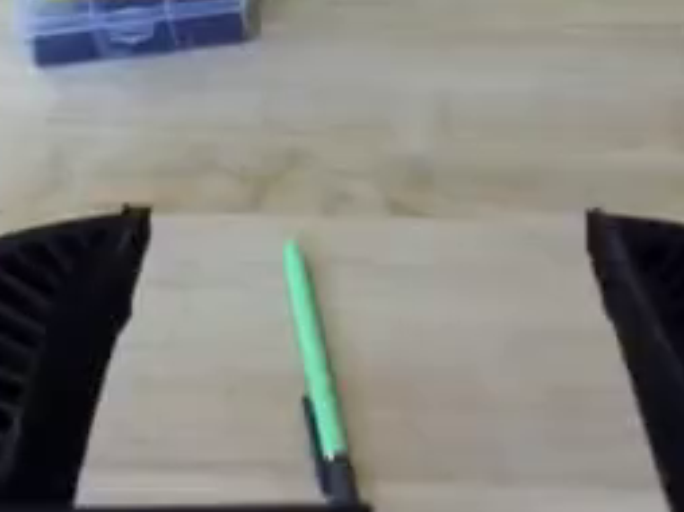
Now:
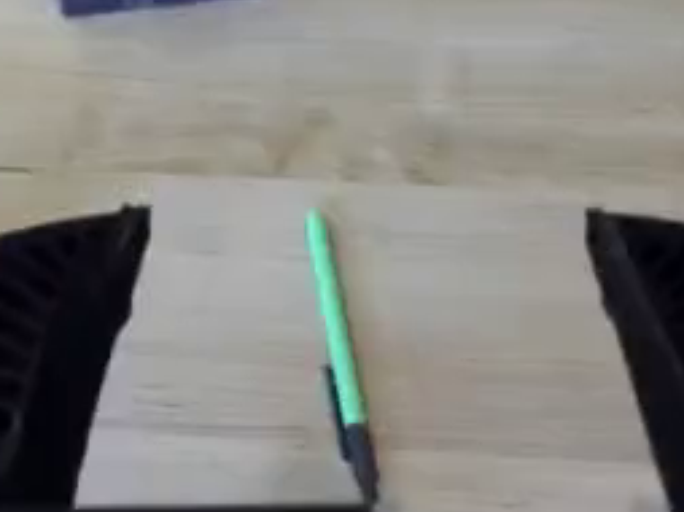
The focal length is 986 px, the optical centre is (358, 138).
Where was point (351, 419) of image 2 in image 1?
[330, 449]
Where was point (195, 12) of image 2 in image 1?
[171, 60]
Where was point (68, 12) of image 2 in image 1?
[41, 61]
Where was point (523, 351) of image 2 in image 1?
[516, 379]
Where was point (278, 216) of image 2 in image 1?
[255, 250]
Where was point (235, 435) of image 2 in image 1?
[204, 473]
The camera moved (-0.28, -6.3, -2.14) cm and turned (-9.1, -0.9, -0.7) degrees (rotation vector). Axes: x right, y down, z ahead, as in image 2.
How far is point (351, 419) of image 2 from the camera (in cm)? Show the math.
Same point in image 1: (330, 449)
Lens distortion: small
Without the rotation = (330, 449) rotated by (9.1, 0.9, 0.7) degrees = (344, 283)
Disparity in y = 283 - 419 = -136 px
Pixels from centre = 283 - 138 = 145 px
Depth = (focal length * move down - pixels from centre * move ahead) / disparity = (986 * (-6.3) - 145 * (-2.14)) / (-136) = (-6211.8 - (-310.3)) / (-136) = -5901.5 / (-136) = 43.4 cm
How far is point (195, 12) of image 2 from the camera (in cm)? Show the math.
Same point in image 1: (171, 60)
Lens distortion: small
Without the rotation = (171, 60) rotated by (9.1, 0.9, 0.7) degrees = (184, -103)
Disparity in y = -103 - 12 = -115 px
Pixels from centre = -103 - 138 = -241 px
Depth = (focal length * move down - pixels from centre * move ahead) / disparity = (986 * (-6.3) - (-241) * (-2.14)) / (-115) = (-6211.8 - 515.74) / (-115) = -6727.54 / (-115) = 58.5 cm
